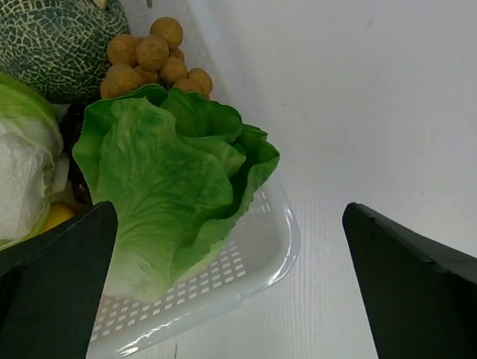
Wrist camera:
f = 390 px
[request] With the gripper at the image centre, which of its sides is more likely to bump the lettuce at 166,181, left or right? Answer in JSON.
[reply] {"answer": "left"}
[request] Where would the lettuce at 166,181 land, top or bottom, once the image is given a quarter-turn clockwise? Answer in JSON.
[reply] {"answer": "top"}
